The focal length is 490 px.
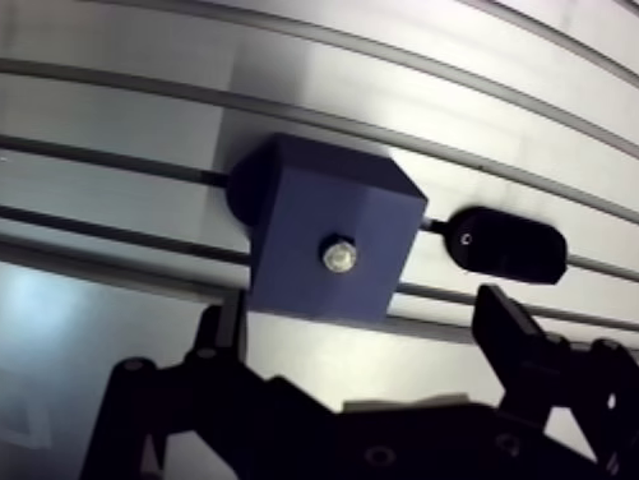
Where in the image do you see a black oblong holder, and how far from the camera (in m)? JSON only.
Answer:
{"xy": [509, 245], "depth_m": 0.311}

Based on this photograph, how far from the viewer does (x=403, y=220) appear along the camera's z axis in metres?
0.24

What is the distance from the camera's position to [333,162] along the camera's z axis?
252 mm

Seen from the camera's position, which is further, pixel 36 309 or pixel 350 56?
pixel 36 309

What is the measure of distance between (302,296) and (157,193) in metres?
0.12

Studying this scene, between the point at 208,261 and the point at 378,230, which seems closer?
the point at 378,230

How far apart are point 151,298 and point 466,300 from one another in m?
0.23

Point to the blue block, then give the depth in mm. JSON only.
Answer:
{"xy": [306, 204], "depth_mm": 233}

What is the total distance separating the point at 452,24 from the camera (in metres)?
0.27

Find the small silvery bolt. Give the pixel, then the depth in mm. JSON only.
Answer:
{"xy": [338, 255], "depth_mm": 243}

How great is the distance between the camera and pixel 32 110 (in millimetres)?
256

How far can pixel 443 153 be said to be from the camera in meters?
0.31

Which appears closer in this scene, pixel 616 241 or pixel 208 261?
pixel 208 261

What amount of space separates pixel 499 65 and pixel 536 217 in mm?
115

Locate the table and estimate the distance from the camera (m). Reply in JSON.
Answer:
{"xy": [19, 286], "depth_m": 0.294}

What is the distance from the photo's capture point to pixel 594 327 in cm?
39.2

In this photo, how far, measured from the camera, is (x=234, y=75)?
0.878ft

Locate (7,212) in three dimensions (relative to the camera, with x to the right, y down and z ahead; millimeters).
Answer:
(-213, -20, 286)

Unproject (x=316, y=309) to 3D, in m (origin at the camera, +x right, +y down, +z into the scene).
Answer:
(-0.001, 0.037, 0.259)

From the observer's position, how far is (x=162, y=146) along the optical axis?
0.28 meters

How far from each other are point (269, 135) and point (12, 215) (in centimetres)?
18.5
